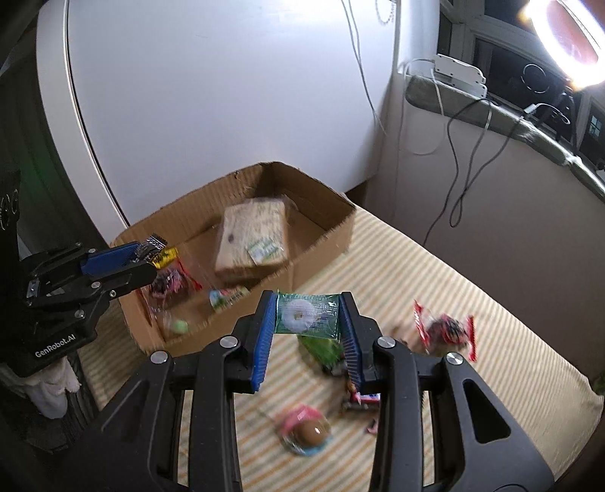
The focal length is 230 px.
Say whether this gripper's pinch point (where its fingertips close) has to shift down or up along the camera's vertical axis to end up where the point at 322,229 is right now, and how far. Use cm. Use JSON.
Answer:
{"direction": "up", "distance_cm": 5.0}

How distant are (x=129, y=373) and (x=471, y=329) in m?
0.37

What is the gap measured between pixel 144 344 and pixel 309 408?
15.0cm

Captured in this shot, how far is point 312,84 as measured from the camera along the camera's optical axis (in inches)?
13.39

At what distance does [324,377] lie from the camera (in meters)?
0.18

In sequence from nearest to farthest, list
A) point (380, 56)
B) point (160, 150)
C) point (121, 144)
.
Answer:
point (121, 144), point (160, 150), point (380, 56)

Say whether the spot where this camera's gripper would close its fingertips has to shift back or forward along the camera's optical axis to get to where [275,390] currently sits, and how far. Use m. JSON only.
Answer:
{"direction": "forward", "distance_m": 0.046}

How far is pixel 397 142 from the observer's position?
0.55 metres

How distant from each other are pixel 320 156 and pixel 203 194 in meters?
0.27

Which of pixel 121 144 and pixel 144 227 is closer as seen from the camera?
pixel 121 144

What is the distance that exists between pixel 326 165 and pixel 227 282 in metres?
0.36

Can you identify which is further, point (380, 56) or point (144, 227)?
point (380, 56)

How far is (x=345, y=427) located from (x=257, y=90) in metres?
0.41

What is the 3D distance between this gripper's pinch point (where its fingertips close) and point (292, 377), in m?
0.10

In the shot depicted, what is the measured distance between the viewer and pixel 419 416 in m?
0.04

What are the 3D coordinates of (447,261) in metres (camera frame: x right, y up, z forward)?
(0.423, -0.064, 0.584)

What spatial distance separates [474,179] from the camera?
427 mm

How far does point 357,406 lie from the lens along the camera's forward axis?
5.97 inches

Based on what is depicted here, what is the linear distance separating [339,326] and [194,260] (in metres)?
0.23

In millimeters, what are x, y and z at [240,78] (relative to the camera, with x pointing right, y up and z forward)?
(-85, 221, 256)

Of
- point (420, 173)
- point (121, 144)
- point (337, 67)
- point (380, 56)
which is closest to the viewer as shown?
point (121, 144)

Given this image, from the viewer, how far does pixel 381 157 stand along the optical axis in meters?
0.62

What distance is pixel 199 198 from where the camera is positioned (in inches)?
11.32

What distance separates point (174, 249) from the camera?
0.28 metres

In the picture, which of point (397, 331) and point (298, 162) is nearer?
point (397, 331)

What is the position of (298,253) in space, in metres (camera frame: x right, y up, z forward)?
(-0.005, -0.017, 0.280)

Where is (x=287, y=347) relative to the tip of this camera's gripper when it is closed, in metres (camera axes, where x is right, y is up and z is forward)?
(-0.016, -0.067, 0.077)
